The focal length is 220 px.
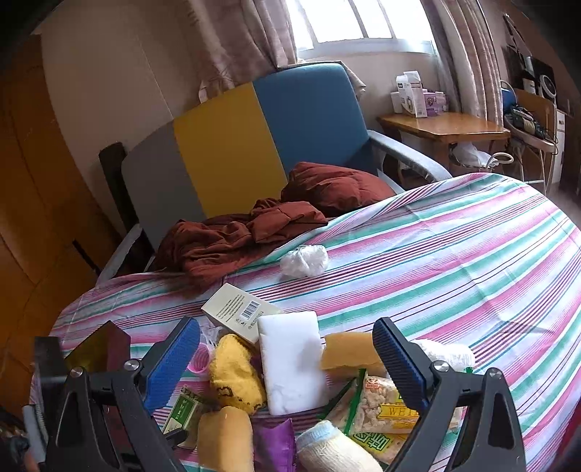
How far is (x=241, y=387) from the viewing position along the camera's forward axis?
0.171 metres

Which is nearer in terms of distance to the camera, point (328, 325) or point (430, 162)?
point (328, 325)

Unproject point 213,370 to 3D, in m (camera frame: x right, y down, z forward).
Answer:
(-0.066, 0.107, 0.177)

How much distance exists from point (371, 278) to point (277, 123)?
0.720 metres

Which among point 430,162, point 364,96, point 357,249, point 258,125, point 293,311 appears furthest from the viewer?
point 364,96

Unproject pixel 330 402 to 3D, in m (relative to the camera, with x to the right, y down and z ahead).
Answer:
(0.044, 0.144, 0.177)

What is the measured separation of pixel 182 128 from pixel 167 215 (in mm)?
407

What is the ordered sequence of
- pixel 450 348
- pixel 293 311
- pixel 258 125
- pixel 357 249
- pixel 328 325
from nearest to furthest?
pixel 450 348 < pixel 328 325 < pixel 293 311 < pixel 357 249 < pixel 258 125

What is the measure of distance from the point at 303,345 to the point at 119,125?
143.8 centimetres

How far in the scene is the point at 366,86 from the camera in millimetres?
887

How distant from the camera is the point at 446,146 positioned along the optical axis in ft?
1.903

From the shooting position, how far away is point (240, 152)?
0.797 meters

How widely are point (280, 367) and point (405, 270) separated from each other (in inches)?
8.17

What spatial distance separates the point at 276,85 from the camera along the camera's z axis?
69.1 cm

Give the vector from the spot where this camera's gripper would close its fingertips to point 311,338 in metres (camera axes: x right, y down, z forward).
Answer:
(0.023, 0.044, 0.070)

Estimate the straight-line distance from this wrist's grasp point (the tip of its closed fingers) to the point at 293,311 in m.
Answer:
0.162

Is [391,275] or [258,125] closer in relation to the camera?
[391,275]

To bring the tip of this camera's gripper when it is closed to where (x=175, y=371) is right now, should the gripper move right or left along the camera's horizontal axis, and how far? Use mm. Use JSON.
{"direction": "left", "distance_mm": 49}

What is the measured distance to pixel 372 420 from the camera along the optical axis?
12.9cm

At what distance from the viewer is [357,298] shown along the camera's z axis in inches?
10.63

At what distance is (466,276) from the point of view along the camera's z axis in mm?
226

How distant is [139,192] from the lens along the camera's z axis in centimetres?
88.0

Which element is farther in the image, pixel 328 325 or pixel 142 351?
pixel 142 351

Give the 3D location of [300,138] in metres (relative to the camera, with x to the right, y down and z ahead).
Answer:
(0.057, -0.441, 0.773)

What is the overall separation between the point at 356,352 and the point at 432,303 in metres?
0.135

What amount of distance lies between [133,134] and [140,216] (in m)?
0.512

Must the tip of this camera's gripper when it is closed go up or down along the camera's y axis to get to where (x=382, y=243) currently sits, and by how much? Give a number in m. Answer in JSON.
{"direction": "up", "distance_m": 0.052}
